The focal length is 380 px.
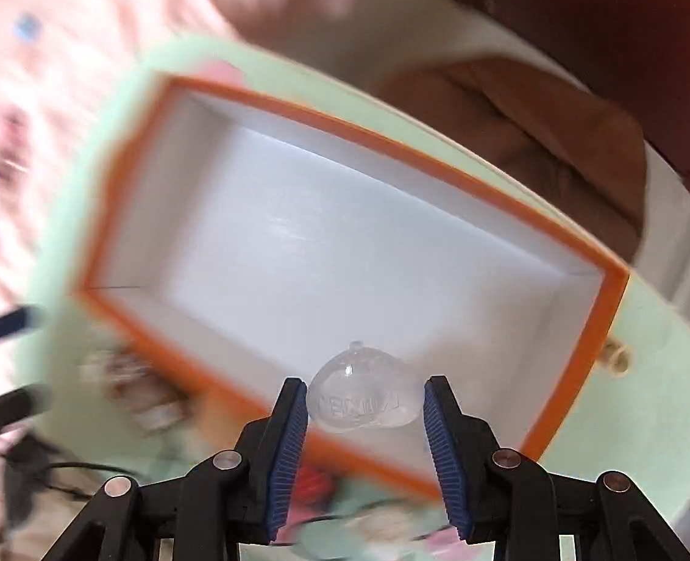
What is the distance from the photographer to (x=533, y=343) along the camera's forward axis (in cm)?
19.1

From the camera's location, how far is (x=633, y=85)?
573 millimetres

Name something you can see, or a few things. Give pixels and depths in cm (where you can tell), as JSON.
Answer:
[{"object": "clear plastic half-capsule", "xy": [362, 395]}, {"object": "orange box", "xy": [603, 328], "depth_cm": 13.1}, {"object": "brown garment", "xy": [548, 139], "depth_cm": 49.6}]

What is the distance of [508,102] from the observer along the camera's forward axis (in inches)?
20.25

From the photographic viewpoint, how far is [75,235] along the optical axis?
0.804 ft

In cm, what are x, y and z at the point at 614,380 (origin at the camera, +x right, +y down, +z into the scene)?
(16.7, 6.2, 18.5)

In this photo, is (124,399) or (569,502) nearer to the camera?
(569,502)

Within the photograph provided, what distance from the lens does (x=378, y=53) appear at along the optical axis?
718 millimetres

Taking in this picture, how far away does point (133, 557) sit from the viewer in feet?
0.162

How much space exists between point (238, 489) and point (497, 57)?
72.7 centimetres

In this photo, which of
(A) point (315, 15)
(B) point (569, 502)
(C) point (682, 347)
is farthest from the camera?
(A) point (315, 15)

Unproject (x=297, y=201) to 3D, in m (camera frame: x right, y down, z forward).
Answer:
(-0.027, -0.046, 0.214)

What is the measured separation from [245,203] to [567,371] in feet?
0.637

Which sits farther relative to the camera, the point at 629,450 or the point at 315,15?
the point at 315,15

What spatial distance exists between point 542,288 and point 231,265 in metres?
0.183

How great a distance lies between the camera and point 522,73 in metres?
0.532

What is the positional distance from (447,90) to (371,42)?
0.794 ft

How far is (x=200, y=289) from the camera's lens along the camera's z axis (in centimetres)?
22.4
